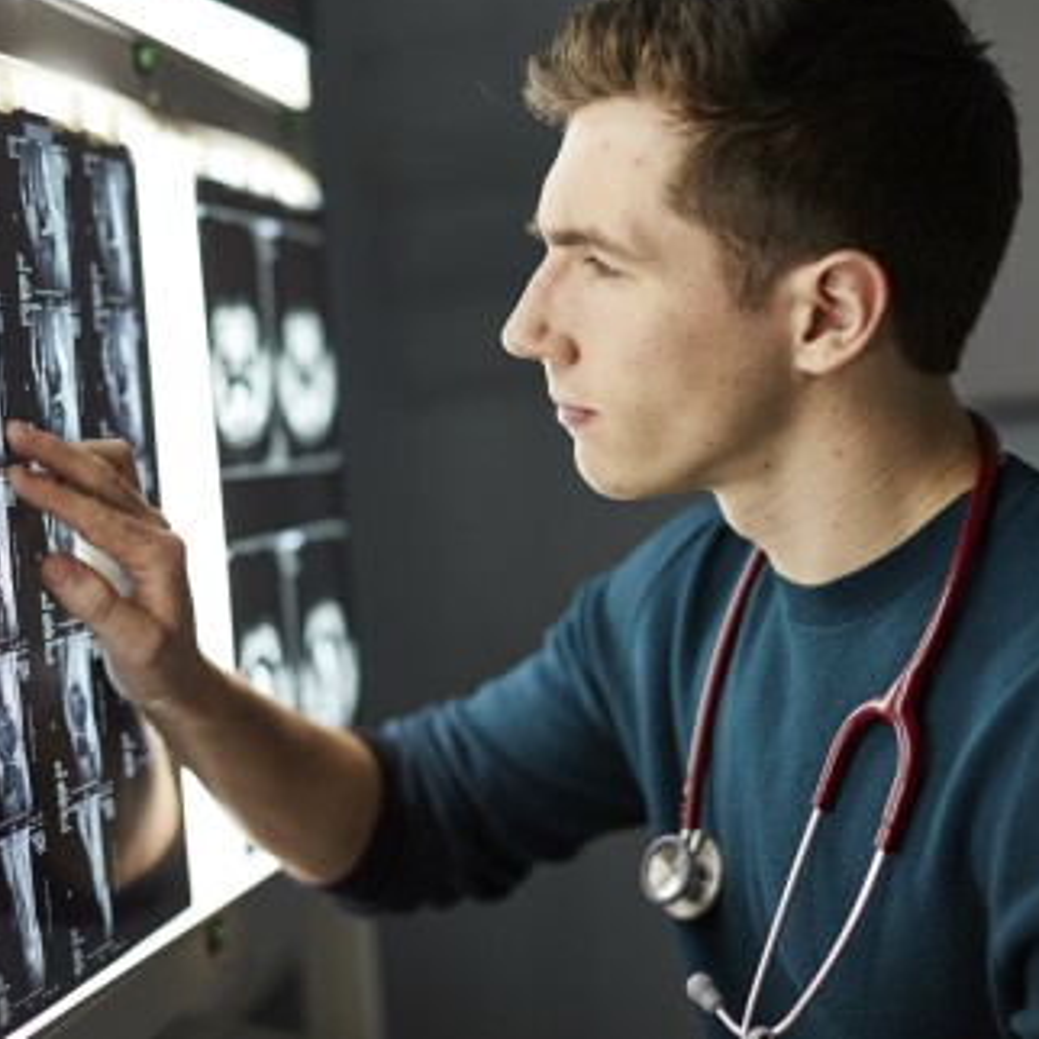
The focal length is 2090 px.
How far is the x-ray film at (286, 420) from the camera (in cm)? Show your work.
Edges: (259, 197), (303, 711)
True span ~ 36.7 cm
Span in pixels = sqrt((303 - 259)**2 + (711 - 197)**2) = 516 px
Distance = focal length * true span / span in pixels = 2090 * 36.7 / 516 = 148.6 cm
